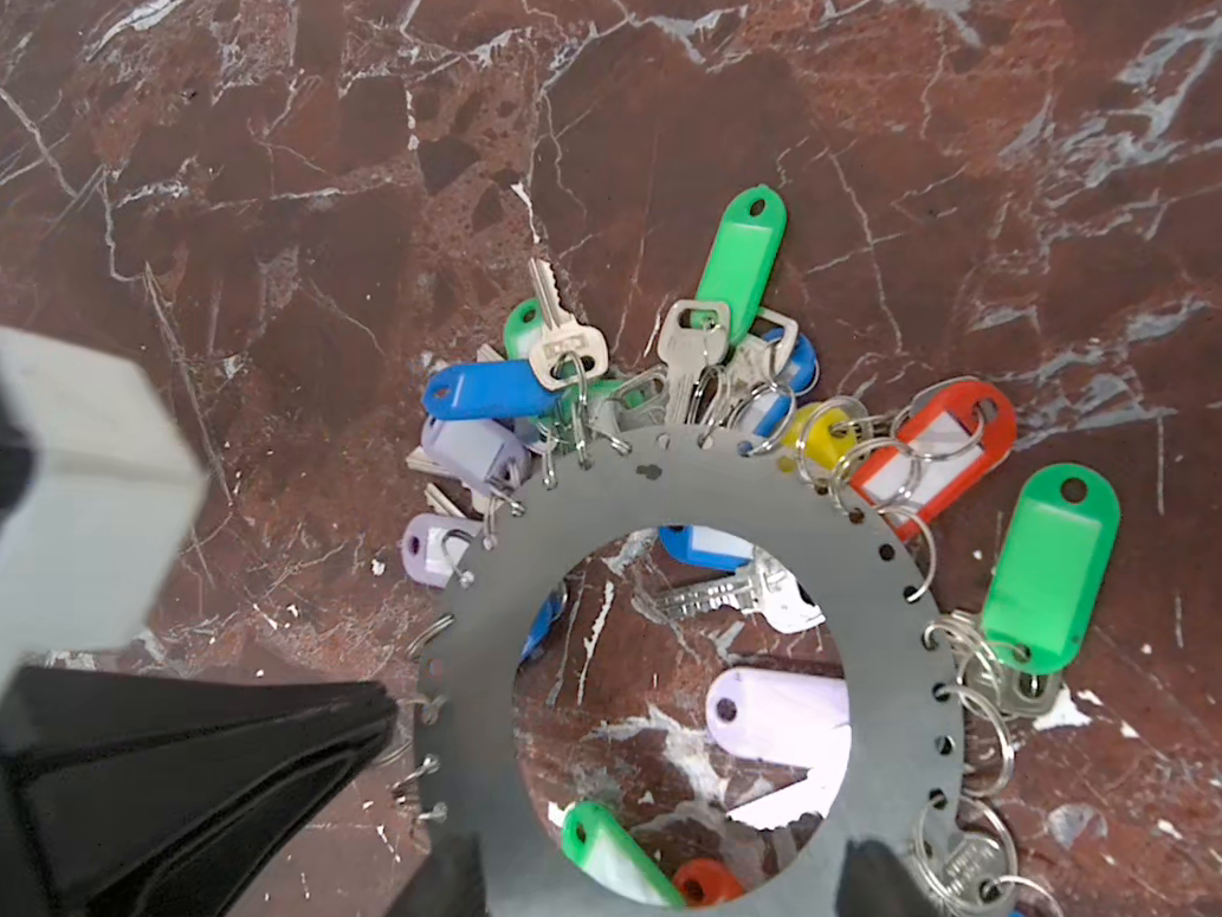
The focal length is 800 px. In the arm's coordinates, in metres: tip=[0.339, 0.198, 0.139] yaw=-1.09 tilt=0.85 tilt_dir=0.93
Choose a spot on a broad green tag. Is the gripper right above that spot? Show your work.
Broad green tag: pixel (596, 839)
Spot straight below the gripper: (855, 763)
Gap right in the picture ≈ -0.071 m
Gap up in the picture ≈ -0.021 m
Picture right, in the arm's axes = (cos(yaw), sin(yaw)) = (cos(-1.09), sin(-1.09)) = (0.462, -0.887)
Picture up, in the arm's axes = (-sin(yaw), cos(yaw)) = (0.887, 0.462)
Move = gap right · picture right + gap up · picture up = -0.071 · (0.462, -0.887) + (-0.021) · (0.887, 0.462) = (-0.051, 0.053) m
Target = tip + move = (0.339, 0.198) + (-0.051, 0.053) = (0.288, 0.251) m
Length of the move = √((-0.051)² + 0.053²) = 0.074 m
Lined up (within 0.02 m)? 0.074 ≥ 0.02, so no
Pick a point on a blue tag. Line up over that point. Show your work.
Blue tag: pixel (478, 391)
Spot straight below the gripper: (855, 763)
Gap right in the picture ≈ -0.111 m
Gap up in the picture ≈ 0.102 m
Picture right, in the arm's axes = (cos(yaw), sin(yaw)) = (cos(-1.09), sin(-1.09)) = (0.462, -0.887)
Picture up, in the arm's axes = (-sin(yaw), cos(yaw)) = (0.887, 0.462)
Move = gap right · picture right + gap up · picture up = -0.111 · (0.462, -0.887) + 0.102 · (0.887, 0.462) = (0.039, 0.146) m
Target = tip + move = (0.339, 0.198) + (0.039, 0.146) = (0.378, 0.344) m
Length of the move = √(0.039² + 0.146²) = 0.151 m
Lined up to begin with (within 0.02 m)? 0.151 ≥ 0.02, so no
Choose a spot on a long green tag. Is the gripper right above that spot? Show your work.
Long green tag: pixel (1053, 557)
Spot straight below the gripper: (855, 763)
Gap right in the picture ≈ 0.050 m
Gap up in the picture ≈ 0.045 m
Picture right, in the arm's axes = (cos(yaw), sin(yaw)) = (cos(-1.09), sin(-1.09)) = (0.462, -0.887)
Picture up, in the arm's axes = (-sin(yaw), cos(yaw)) = (0.887, 0.462)
Move = gap right · picture right + gap up · picture up = 0.050 · (0.462, -0.887) + 0.045 · (0.887, 0.462) = (0.063, -0.024) m
Target = tip + move = (0.339, 0.198) + (0.063, -0.024) = (0.402, 0.174) m
Length of the move = √(0.063² + (-0.024)²) = 0.067 m
Lined up (within 0.02 m)? 0.067 ≥ 0.02, so no
